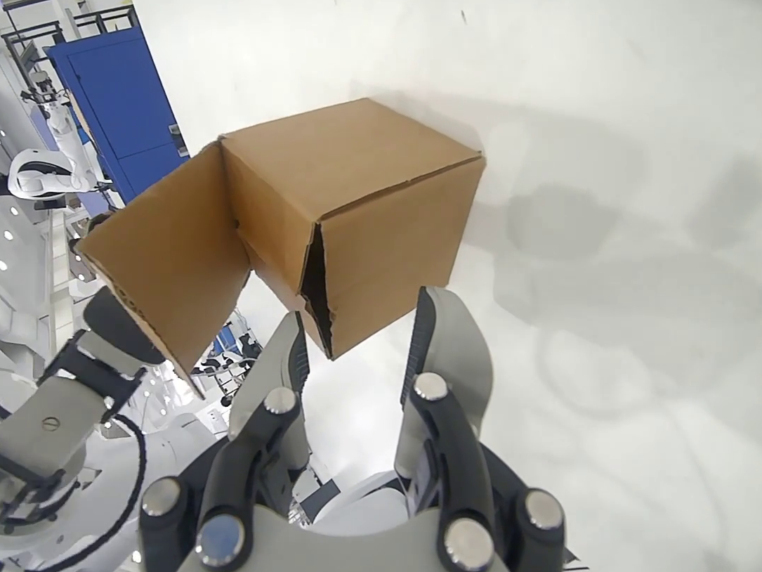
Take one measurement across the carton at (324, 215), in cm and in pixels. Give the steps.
Physical size ~ 14.7 cm
Edge pixels: (153, 340), (439, 133)
Size in pixels = sqrt((439 - 153)**2 + (340 - 133)**2) = 353 px
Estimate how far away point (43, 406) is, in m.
0.183
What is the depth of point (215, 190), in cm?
14.5
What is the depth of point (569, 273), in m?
0.131
